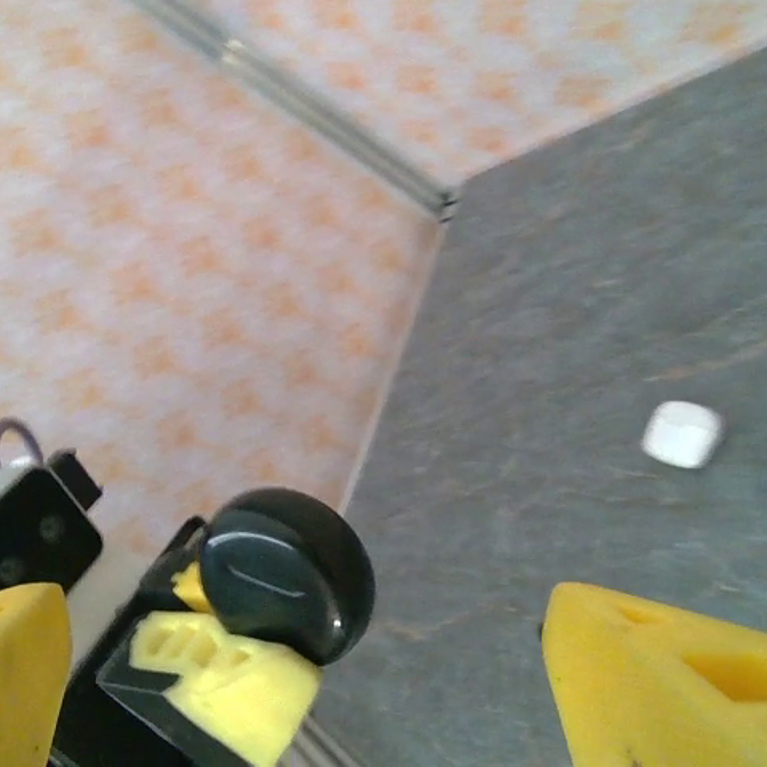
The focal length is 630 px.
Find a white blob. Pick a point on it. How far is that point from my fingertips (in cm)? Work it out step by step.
Where the fingertips would meet: at (307, 613), depth ≈ 9.3 cm
White blob: at (681, 433), depth ≈ 43.0 cm
Forward = object depth - fingertip depth = 43.0 - 9.3 = 33.7 cm
Right of the fingertips ≈ 26.1 cm
Down from the fingertips ≈ 0.3 cm
Total distance = √(forward² + right² + down²) = √(33.7² + 26.1² + 0.3²) = 42.6 cm
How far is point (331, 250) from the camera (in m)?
0.89
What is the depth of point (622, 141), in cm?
63.6
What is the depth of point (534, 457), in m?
0.56
